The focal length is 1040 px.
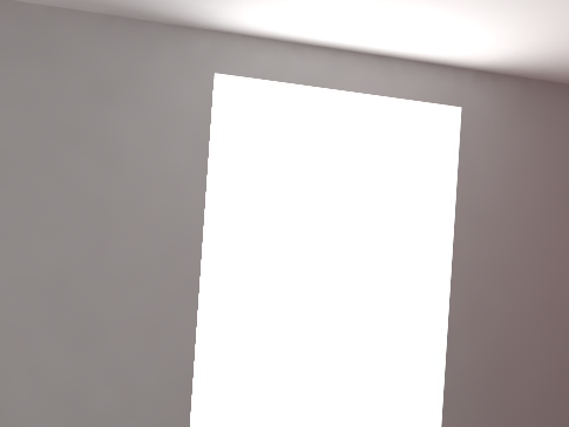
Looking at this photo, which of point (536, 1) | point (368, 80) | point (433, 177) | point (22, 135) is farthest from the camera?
point (433, 177)

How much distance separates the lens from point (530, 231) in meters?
5.45

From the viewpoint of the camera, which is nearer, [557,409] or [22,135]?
[22,135]

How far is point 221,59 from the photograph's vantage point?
499 cm

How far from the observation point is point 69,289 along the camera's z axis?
184 inches

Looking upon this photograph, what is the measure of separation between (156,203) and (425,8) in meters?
1.48

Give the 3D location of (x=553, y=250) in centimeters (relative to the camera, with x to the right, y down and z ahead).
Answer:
(141, 20, 549)

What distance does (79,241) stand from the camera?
15.4 feet

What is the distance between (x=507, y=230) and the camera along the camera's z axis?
17.7ft

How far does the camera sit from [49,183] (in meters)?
4.69

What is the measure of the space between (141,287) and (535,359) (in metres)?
2.11

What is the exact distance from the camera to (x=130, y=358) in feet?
15.5

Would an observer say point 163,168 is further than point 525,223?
No

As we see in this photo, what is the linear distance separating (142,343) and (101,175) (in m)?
0.79

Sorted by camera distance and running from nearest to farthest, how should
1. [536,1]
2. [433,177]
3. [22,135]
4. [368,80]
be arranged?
[536,1]
[22,135]
[368,80]
[433,177]

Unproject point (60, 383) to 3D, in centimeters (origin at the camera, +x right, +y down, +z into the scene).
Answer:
(-101, 76, 463)

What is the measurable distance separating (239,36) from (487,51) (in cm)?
118

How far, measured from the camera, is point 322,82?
16.9 ft

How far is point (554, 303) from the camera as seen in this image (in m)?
5.46

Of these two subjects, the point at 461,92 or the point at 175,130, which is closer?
the point at 175,130

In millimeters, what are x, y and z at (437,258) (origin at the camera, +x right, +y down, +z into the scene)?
(795, 238, 5453)

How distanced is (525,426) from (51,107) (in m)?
2.86

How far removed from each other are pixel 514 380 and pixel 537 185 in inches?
40.2
